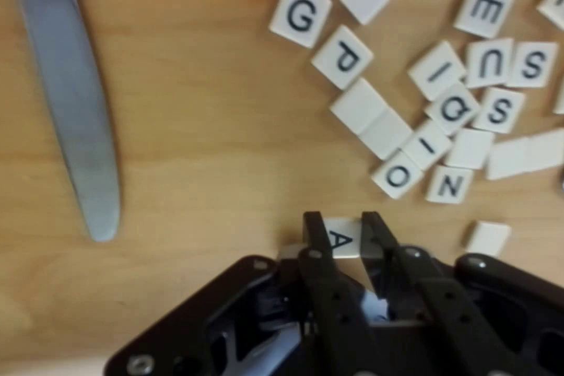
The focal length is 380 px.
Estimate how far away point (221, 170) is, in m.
0.17
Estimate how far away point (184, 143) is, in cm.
16.8
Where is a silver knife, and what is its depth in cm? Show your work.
Location: (79, 130)
Edges: (53, 123), (108, 108)
Size in the image = √((108 − 53)² + (123 − 108)²) = 57 px
True size ≈ 2.4 cm
Distance = focal length × true size ÷ size in the image = 380 × 2.4 ÷ 57 = 16.0 cm
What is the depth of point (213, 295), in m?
0.10
